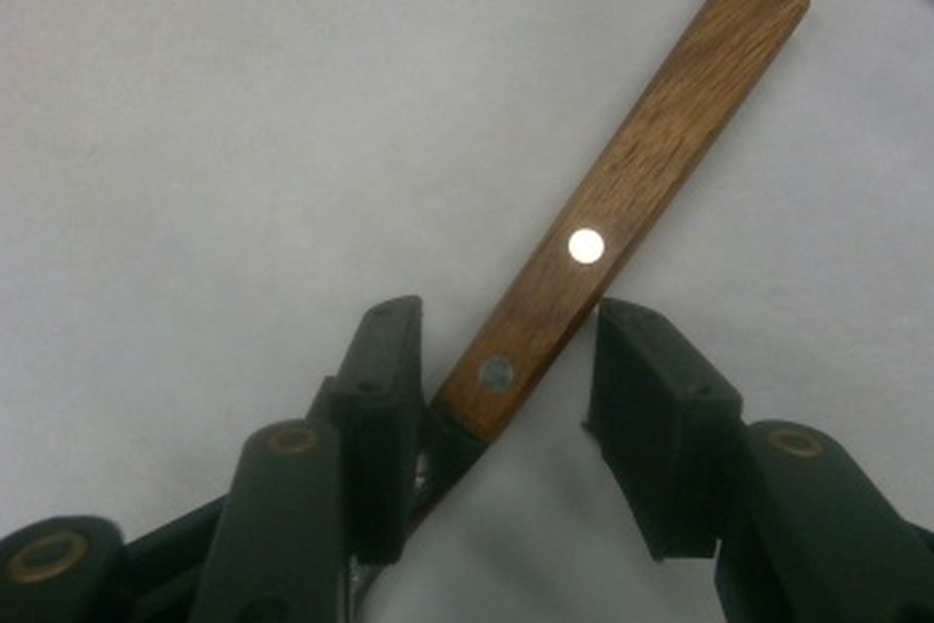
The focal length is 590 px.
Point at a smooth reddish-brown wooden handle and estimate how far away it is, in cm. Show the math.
Pixel: (747, 20)
Edges: (587, 177), (651, 222)
Size in pixels = sqrt((651 - 587)**2 + (222 - 177)**2) = 78 px
True size ~ 1.4 cm
Depth = focal length * true size / size in pixels = 590 * 1.4 / 78 = 10.6 cm
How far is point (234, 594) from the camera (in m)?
0.045
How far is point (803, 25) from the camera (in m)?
0.114
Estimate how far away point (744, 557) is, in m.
0.061
